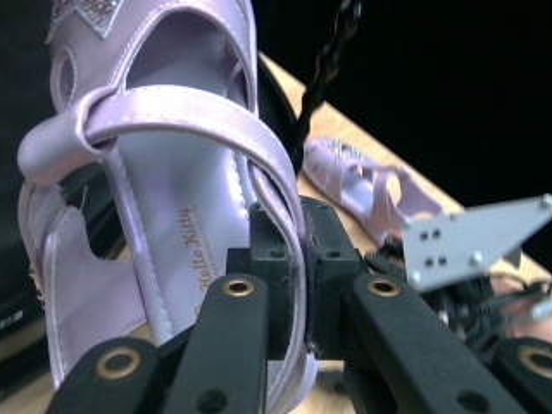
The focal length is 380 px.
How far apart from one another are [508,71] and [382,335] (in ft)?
3.54

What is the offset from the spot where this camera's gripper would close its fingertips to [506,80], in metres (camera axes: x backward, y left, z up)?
(-0.827, -0.554, 0.315)

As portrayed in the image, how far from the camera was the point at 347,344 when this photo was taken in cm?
7.9

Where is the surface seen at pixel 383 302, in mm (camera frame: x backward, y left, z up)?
(-70, -19, -17)

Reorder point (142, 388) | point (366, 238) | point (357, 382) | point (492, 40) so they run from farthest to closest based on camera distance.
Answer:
point (492, 40), point (366, 238), point (357, 382), point (142, 388)

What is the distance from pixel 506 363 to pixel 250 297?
0.135 ft

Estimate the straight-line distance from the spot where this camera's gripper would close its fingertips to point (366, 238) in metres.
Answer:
0.39

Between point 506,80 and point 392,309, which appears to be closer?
point 392,309

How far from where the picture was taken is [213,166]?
0.391 feet

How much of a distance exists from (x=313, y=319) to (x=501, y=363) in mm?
35

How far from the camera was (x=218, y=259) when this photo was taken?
0.12 m

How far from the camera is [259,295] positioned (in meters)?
0.07

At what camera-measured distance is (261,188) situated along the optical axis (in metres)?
0.09

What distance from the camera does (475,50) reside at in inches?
38.15

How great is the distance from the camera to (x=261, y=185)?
0.09 metres

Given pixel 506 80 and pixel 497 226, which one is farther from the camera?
pixel 506 80

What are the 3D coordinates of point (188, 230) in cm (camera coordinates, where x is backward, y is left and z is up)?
(-11.8, 2.8, -0.7)

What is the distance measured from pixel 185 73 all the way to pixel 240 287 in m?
0.08

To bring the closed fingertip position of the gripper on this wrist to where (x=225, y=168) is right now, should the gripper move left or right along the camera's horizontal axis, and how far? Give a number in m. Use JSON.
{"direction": "left", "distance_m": 0.018}

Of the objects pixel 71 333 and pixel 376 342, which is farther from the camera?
pixel 71 333

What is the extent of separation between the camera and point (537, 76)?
896 mm

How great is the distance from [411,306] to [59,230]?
10.1 cm

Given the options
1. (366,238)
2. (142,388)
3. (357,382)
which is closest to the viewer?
(142,388)

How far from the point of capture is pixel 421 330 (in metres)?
0.06

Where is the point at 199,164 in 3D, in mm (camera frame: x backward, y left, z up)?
(-119, 25, 14)

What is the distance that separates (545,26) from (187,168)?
3.400 feet

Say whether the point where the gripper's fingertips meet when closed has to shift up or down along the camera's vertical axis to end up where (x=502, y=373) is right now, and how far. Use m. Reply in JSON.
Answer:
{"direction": "down", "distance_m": 0.017}
